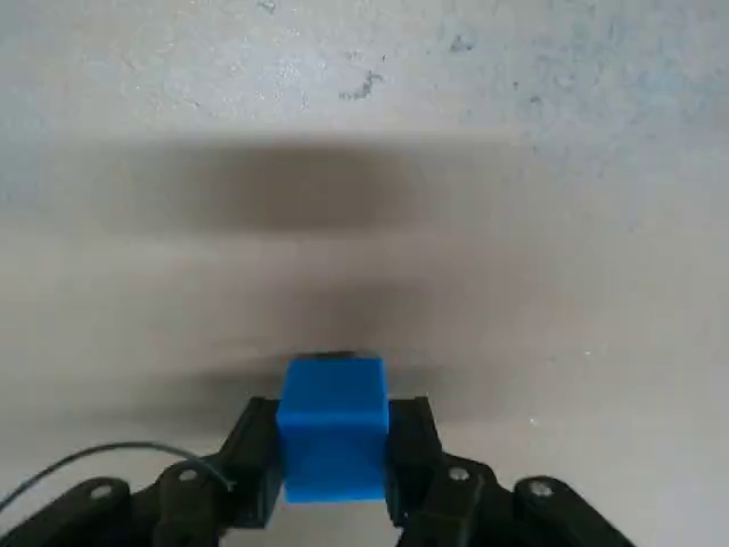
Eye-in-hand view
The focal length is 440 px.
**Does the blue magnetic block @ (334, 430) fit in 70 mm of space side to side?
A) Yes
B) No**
A)

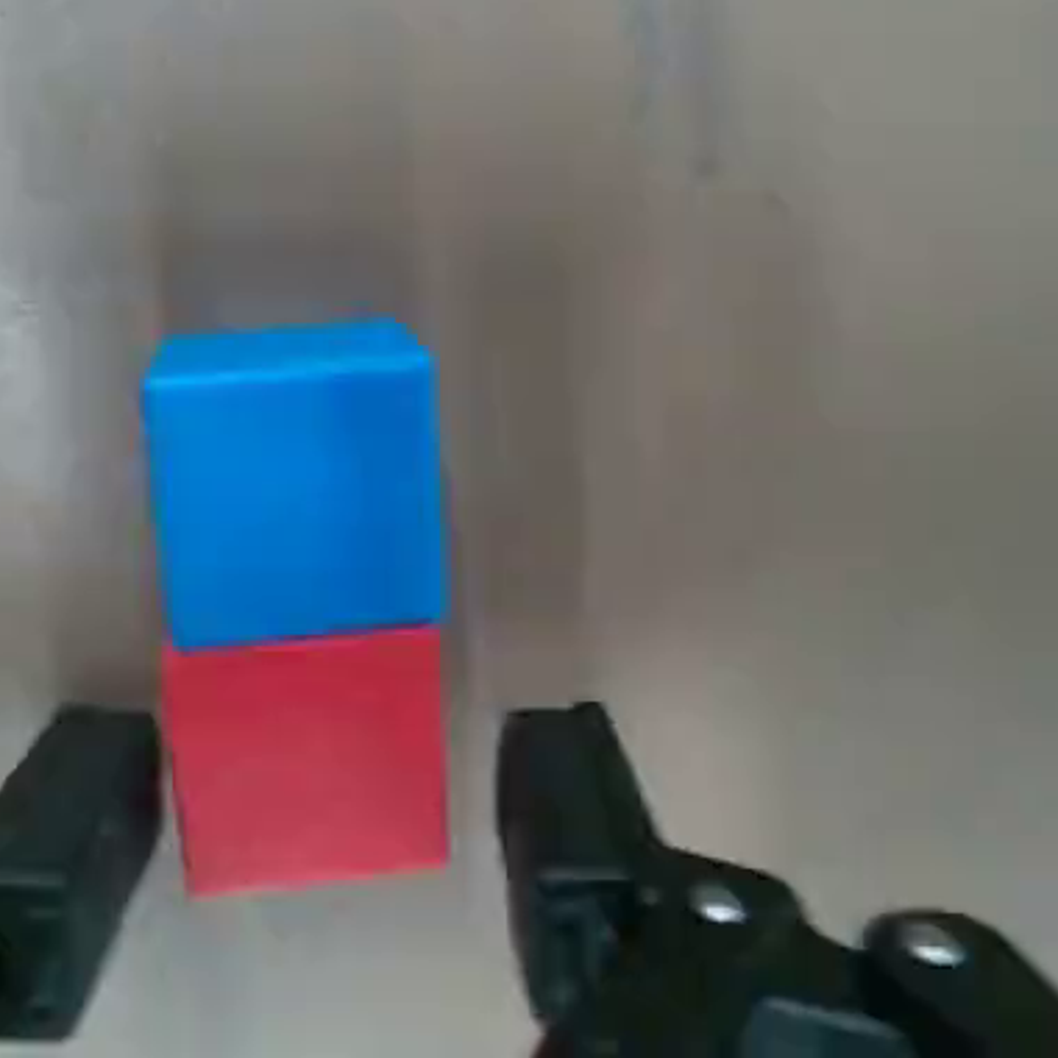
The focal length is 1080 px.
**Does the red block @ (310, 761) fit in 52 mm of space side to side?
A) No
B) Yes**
B)

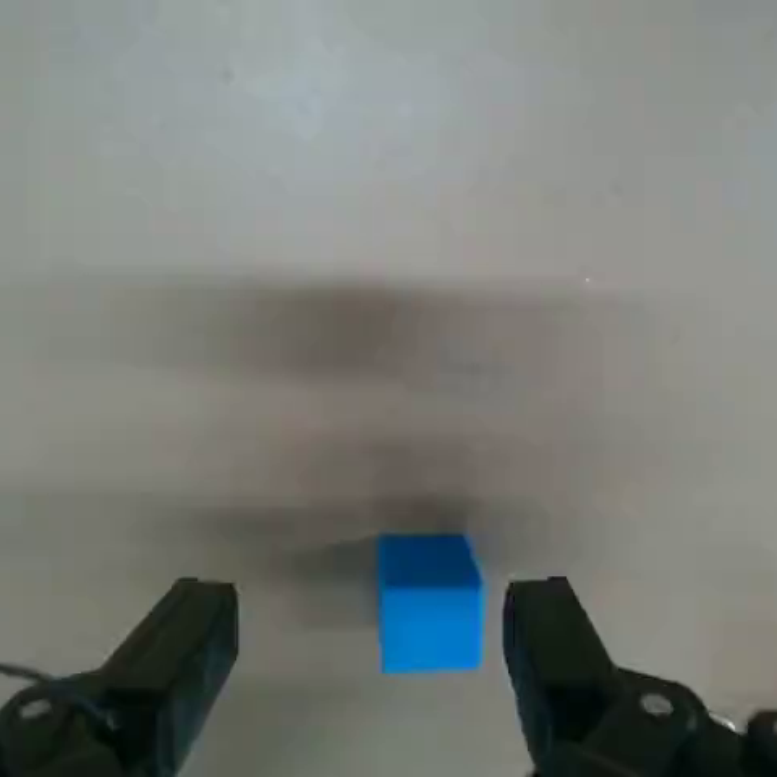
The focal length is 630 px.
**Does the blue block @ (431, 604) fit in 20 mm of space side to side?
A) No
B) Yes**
A)

